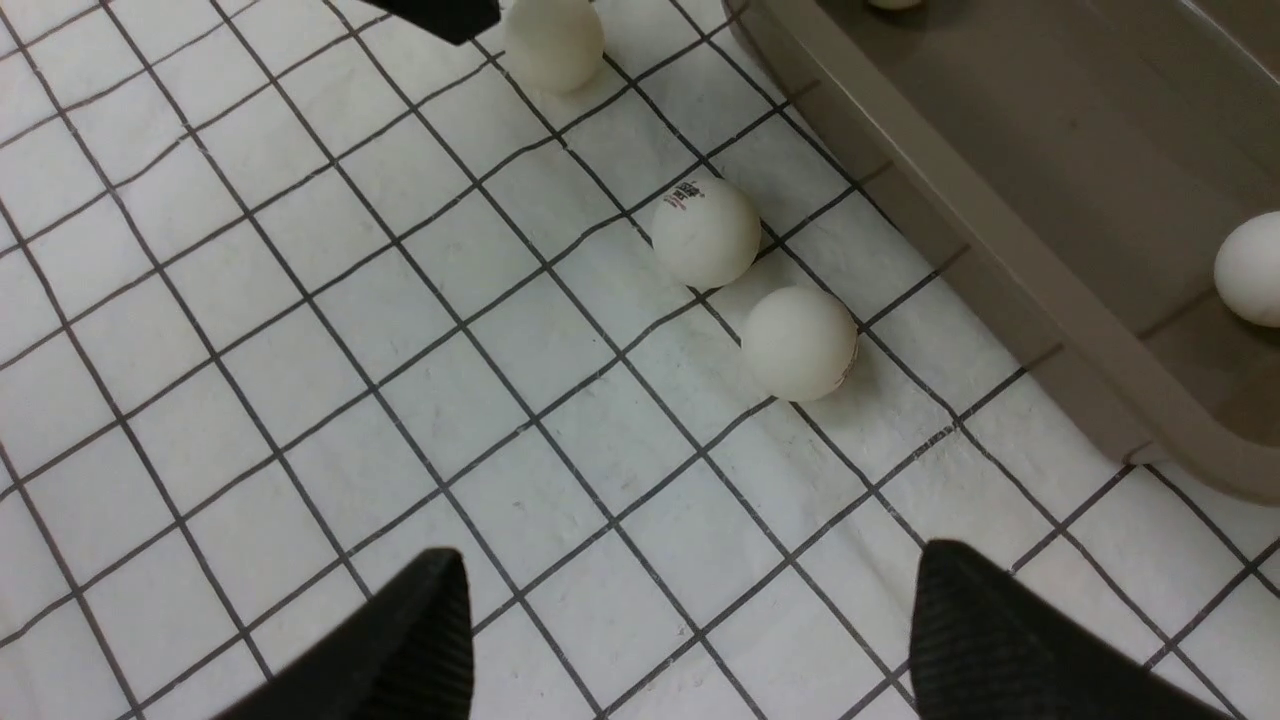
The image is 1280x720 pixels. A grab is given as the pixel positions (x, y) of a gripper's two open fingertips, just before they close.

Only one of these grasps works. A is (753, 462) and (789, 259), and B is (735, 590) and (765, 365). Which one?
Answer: A

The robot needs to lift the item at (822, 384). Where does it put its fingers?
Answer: [[712, 338], [880, 381]]

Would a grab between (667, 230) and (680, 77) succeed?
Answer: No

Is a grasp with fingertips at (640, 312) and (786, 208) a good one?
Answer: Yes

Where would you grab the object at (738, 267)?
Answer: [[625, 251], [787, 253]]

